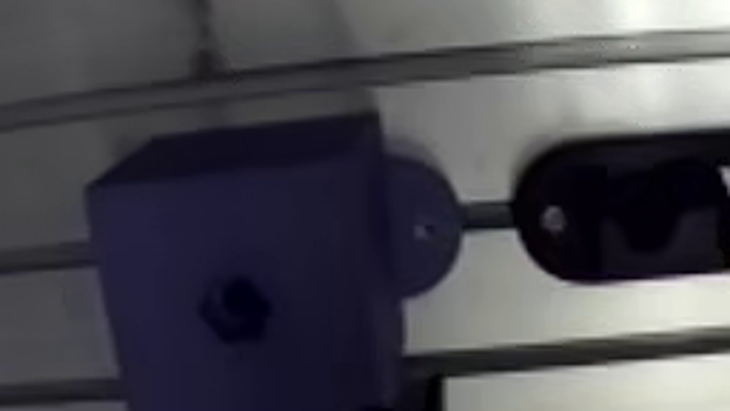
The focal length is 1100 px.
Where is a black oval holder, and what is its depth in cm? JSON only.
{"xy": [603, 209], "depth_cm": 33.9}
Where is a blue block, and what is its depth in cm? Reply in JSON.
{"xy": [246, 281], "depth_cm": 29.0}
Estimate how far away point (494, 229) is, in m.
0.353
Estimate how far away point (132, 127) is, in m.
0.339
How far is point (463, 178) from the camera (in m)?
0.347
